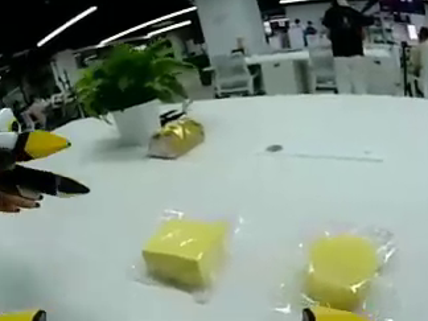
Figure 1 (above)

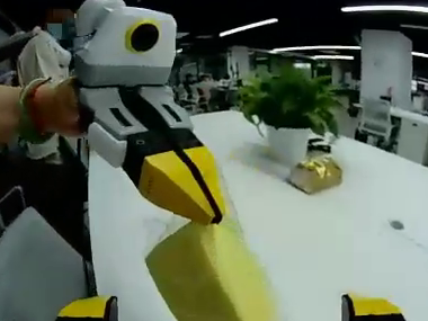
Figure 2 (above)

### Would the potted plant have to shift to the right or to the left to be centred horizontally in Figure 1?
right

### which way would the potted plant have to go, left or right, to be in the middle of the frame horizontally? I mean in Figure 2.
left

